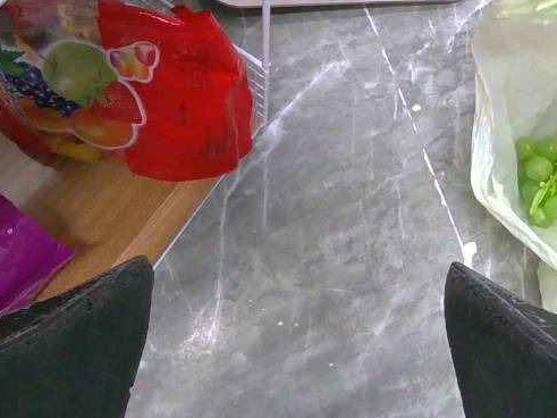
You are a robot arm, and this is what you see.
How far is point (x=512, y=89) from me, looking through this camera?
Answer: ~0.331m
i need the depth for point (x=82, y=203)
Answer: ~0.346m
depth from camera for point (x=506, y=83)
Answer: ~0.323m
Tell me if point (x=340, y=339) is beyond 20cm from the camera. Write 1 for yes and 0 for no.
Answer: 1
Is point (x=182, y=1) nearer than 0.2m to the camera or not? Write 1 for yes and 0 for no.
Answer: 0
